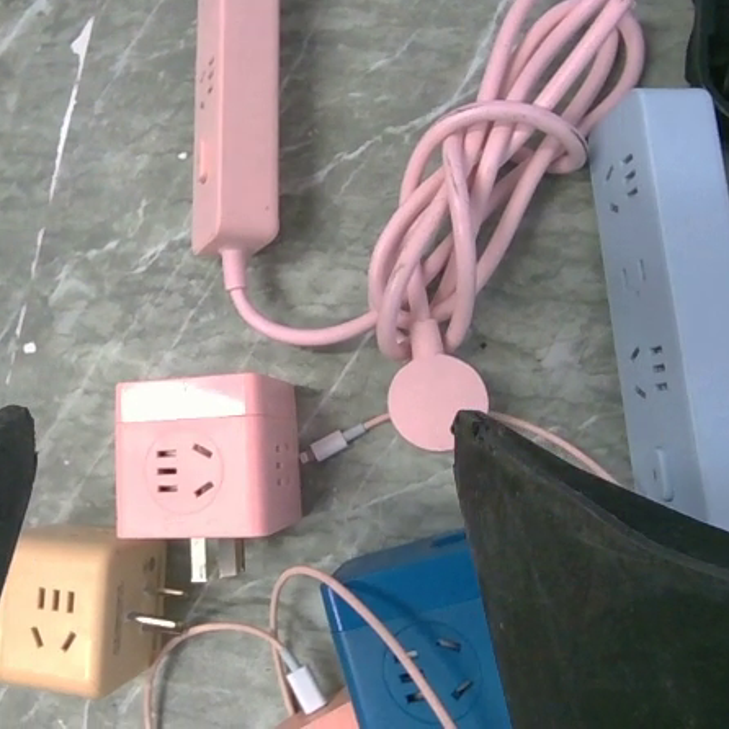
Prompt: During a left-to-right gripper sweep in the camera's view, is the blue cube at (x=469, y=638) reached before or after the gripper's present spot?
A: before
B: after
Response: B

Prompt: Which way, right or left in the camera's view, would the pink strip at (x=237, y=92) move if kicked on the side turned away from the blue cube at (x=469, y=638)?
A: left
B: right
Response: B

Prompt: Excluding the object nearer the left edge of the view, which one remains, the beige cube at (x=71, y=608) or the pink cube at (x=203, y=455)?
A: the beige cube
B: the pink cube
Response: B

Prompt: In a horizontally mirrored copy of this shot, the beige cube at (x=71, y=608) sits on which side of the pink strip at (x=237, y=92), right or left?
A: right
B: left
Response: A

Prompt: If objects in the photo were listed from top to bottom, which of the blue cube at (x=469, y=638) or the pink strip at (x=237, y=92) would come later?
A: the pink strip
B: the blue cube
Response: B

